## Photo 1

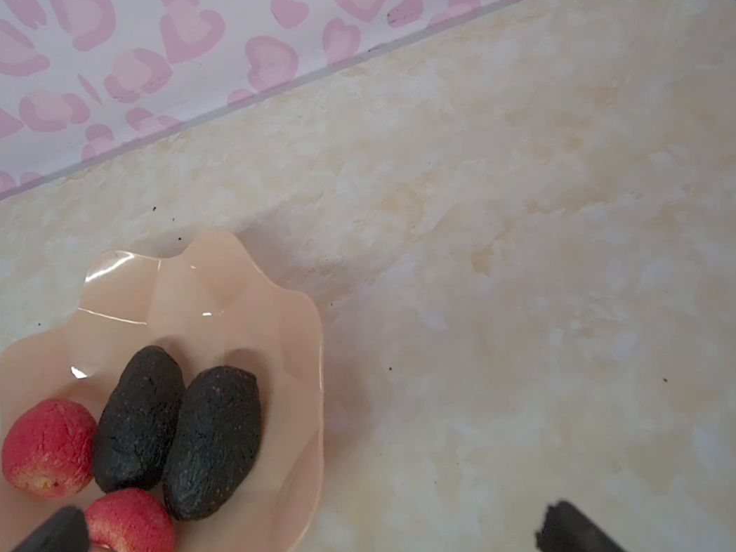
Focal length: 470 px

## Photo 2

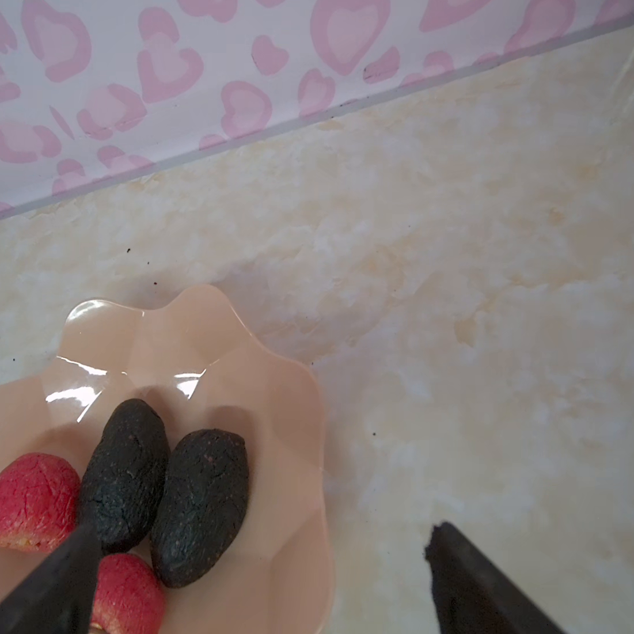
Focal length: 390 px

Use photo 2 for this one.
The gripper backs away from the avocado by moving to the right.
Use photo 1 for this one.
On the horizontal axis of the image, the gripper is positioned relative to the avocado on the right.
